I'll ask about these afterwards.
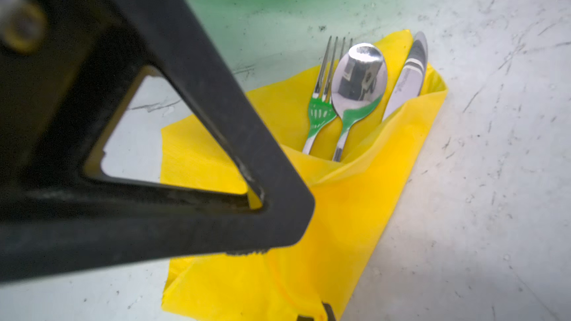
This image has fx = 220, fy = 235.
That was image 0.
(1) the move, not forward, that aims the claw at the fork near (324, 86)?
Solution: right 1.0 cm; up 7.7 cm
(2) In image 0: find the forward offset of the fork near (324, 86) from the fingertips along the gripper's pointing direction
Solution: 10.9 cm
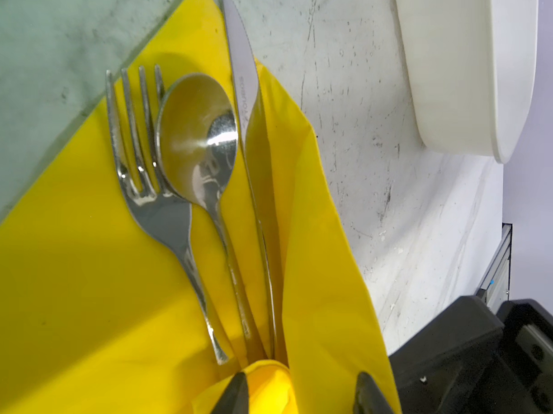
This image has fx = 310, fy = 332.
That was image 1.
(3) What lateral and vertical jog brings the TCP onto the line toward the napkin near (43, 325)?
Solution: left 8.0 cm; up 1.8 cm
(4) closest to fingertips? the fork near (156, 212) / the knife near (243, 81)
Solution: the fork
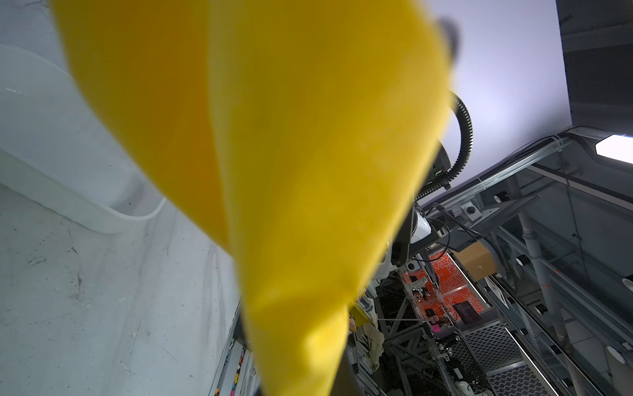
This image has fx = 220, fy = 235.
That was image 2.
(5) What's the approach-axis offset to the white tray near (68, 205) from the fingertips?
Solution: 18.8 cm
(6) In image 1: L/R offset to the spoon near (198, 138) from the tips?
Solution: left 3.7 cm
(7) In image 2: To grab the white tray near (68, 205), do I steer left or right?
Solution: left
